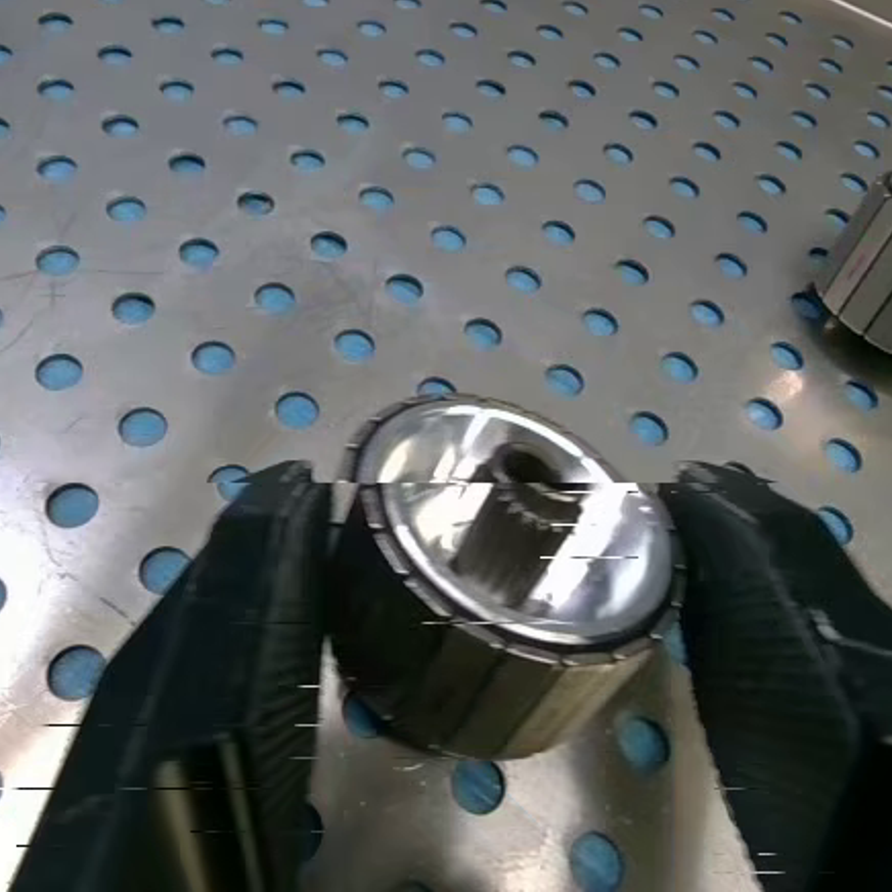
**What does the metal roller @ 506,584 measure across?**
About 3.8 centimeters.

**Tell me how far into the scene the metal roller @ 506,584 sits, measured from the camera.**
About 8.3 centimeters.

